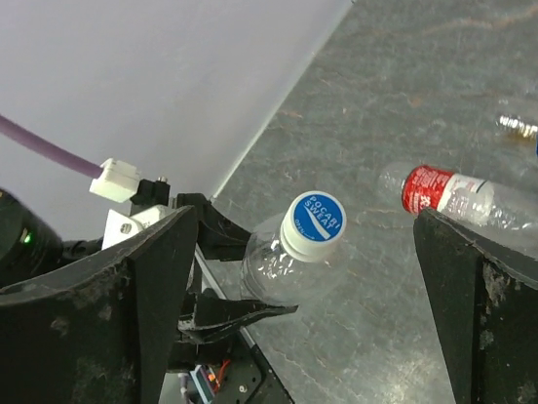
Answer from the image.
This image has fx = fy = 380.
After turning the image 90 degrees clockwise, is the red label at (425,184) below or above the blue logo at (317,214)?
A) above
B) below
B) below
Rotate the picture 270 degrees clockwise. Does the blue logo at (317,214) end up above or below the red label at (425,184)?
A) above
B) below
B) below
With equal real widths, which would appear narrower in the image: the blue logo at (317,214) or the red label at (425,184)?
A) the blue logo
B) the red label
B) the red label
